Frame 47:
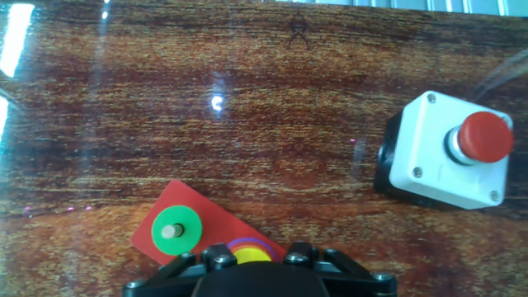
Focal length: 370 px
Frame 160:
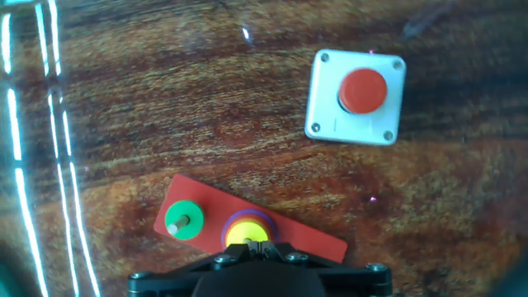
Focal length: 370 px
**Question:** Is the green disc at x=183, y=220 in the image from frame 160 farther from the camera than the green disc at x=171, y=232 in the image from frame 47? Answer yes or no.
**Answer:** Yes

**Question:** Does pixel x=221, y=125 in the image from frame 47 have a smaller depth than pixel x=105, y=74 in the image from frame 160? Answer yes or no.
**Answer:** Yes

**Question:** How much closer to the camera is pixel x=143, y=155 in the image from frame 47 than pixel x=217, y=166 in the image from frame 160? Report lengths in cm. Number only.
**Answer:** 5.7

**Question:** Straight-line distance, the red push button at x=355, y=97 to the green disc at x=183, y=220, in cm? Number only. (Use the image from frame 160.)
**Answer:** 17.1

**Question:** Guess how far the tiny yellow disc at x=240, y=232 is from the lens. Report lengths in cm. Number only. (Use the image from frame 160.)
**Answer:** 32.2

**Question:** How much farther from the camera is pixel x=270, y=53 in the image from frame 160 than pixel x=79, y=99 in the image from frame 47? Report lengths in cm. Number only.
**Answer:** 5.1

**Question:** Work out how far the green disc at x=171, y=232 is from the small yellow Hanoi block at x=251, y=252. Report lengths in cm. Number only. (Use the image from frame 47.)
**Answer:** 5.8

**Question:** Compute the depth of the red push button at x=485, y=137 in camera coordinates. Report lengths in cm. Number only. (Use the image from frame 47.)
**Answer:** 23.7

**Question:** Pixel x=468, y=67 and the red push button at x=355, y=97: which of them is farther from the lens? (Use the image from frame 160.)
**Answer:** pixel x=468, y=67

